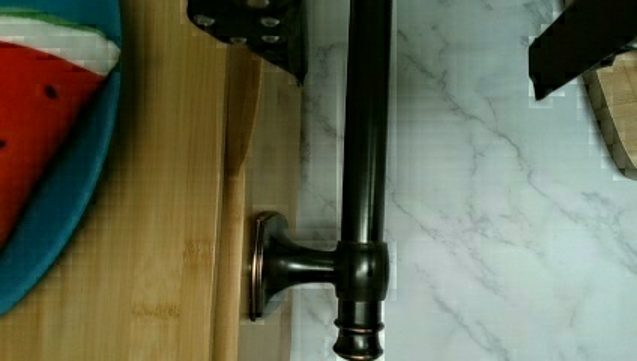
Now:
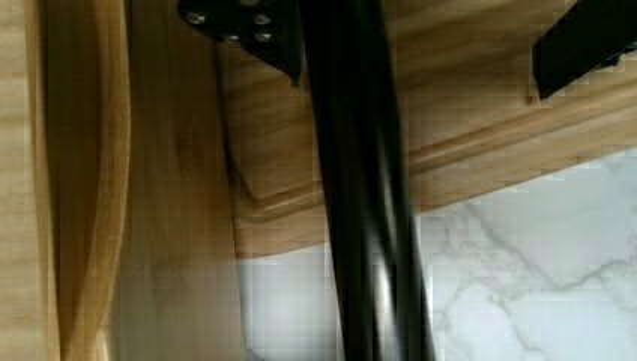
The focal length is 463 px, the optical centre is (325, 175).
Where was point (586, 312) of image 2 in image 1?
out of view
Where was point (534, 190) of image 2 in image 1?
out of view
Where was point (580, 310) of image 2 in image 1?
out of view
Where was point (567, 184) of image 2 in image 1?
out of view
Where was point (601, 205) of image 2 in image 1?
out of view
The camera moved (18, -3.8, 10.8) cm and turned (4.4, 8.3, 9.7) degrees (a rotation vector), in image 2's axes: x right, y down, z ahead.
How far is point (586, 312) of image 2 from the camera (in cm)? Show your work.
In image 1: out of view, so can't triangulate
Depth: about 18.9 cm
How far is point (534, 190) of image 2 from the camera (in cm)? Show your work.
In image 1: out of view, so can't triangulate
Depth: about 19.4 cm
